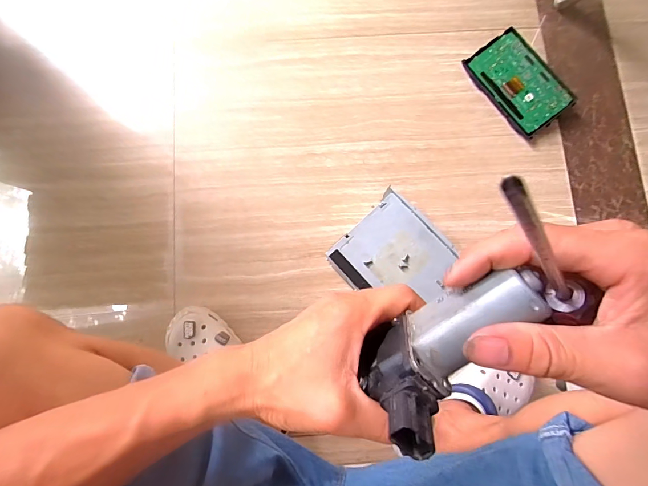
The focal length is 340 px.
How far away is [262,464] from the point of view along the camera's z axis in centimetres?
33.7

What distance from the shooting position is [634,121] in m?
0.631

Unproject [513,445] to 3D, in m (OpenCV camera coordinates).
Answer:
(0.185, 0.197, 0.330)

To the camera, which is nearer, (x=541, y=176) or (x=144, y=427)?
(x=144, y=427)

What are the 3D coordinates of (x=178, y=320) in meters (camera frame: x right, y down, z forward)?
(-0.242, 0.129, 0.564)

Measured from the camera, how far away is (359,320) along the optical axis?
0.678 ft

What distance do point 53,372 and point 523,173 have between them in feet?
2.393

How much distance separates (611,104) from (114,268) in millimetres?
979

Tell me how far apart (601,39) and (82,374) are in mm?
962

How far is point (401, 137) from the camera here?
0.675 meters

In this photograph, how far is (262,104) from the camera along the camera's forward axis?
69.0 cm

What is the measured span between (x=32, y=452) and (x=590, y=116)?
0.864 m

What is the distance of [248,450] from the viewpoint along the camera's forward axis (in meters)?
0.329

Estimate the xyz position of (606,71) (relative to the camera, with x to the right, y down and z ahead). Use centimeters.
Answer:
(54.0, -32.8, 64.9)

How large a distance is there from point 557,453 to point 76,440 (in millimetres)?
365

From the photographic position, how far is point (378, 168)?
26.48 inches

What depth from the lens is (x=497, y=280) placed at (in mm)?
165

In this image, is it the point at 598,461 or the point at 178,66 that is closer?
the point at 598,461

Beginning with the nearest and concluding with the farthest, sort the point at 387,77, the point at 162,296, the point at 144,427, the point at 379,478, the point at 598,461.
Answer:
the point at 144,427
the point at 598,461
the point at 379,478
the point at 162,296
the point at 387,77

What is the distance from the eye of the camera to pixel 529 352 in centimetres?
14.9

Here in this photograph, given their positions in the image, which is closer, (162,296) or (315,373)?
(315,373)

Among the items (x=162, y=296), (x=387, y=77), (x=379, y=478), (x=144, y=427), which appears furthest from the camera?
(x=387, y=77)

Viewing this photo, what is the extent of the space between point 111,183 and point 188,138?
0.182m
